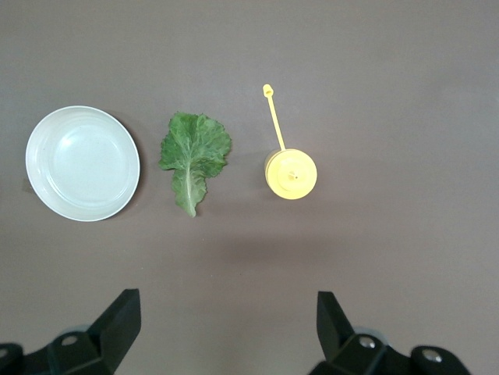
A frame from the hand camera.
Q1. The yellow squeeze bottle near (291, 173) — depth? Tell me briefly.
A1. 364 mm from the camera.

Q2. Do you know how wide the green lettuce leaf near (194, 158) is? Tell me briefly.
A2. Around 112 mm across.

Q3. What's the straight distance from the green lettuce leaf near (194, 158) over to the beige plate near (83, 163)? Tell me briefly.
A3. Looks like 201 mm.

